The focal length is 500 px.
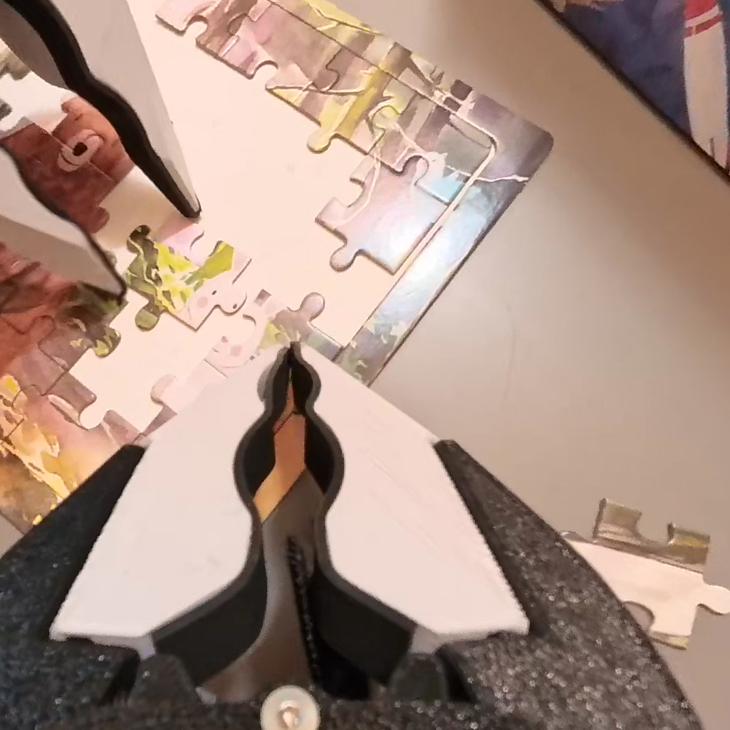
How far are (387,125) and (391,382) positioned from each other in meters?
0.10

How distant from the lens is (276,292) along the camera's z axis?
0.17m

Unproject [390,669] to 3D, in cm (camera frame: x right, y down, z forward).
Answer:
(0.3, 4.3, 6.8)

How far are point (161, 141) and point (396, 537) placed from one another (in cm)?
13.5

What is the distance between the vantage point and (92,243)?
0.14m

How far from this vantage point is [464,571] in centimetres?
7.2

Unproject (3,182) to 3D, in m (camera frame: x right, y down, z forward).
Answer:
(-0.093, -0.046, 0.119)

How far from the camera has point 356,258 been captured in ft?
0.58

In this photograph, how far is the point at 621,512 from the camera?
16.1 cm

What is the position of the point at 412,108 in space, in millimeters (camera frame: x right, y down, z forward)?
(16, -93, 193)

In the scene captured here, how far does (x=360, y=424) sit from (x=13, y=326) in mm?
135

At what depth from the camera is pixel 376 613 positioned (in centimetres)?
6.5

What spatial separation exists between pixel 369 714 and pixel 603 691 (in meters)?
0.03

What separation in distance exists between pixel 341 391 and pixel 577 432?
0.302 feet

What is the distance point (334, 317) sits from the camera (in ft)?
0.56

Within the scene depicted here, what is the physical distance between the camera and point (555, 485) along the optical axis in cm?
16.1

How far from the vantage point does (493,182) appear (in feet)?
0.62

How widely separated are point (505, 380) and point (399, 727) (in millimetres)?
130
